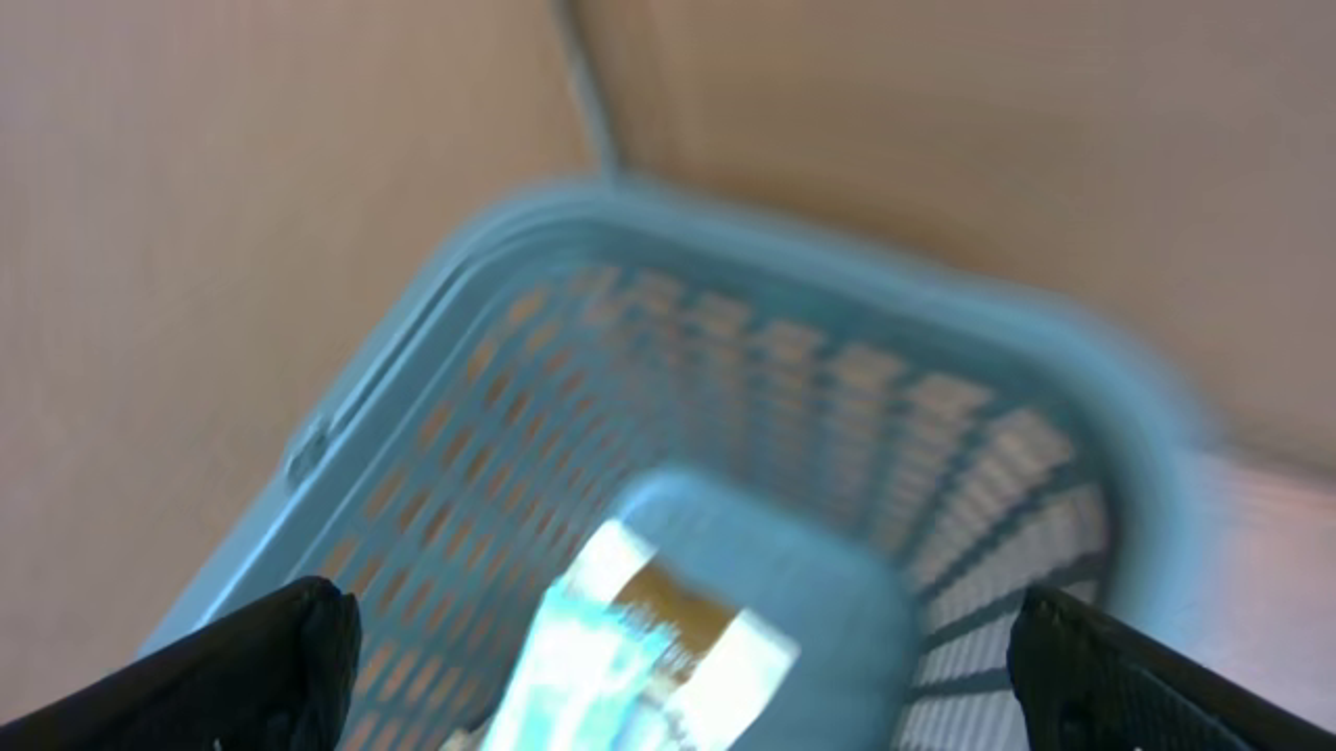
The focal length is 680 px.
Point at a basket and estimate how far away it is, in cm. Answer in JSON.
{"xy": [884, 441], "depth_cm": 32.8}
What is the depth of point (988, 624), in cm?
31.0
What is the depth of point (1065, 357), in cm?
22.9
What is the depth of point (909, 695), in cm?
40.1
